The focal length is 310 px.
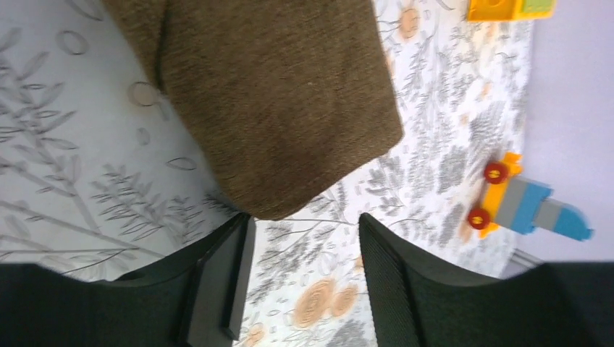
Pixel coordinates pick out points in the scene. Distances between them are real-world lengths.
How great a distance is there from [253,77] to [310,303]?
0.168m

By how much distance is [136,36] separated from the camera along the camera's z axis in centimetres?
9.2

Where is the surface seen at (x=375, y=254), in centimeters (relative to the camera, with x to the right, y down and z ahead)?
(2.6, 3.0, 12.1)

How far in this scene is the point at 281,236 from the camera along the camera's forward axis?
0.175 m

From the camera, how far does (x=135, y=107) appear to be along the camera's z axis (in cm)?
10.3

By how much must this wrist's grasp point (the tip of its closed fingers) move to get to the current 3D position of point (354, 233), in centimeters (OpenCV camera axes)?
(3.6, 2.3, 7.9)

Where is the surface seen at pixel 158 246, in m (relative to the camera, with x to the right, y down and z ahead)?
(-0.061, 0.028, 0.126)

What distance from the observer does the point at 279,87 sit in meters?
0.113

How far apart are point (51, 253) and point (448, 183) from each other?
1.051 ft

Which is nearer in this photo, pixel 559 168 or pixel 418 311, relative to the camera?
pixel 418 311

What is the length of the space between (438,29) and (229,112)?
0.571ft

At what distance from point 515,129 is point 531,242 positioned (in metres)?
0.467

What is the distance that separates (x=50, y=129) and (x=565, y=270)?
0.399 ft

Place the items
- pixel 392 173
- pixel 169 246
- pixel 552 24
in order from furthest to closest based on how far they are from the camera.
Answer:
pixel 552 24, pixel 392 173, pixel 169 246

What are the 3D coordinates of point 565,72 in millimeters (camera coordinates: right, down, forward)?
(302, -123, 362)

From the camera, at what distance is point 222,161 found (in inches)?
4.62

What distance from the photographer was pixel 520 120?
0.429m

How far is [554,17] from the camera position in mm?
322

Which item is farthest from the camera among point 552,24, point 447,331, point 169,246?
point 552,24

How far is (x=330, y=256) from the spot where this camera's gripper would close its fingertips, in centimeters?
7.8

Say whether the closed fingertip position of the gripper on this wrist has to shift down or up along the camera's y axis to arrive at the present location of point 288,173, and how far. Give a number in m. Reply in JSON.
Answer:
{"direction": "up", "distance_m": 0.020}

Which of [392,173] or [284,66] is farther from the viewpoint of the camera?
[392,173]

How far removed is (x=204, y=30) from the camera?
9.7 centimetres

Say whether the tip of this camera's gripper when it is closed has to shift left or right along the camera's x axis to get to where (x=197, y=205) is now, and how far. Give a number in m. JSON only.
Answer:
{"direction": "left", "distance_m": 0.045}

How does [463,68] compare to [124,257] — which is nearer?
[124,257]

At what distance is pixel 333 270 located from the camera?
225 millimetres

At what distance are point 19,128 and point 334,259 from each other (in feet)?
0.598
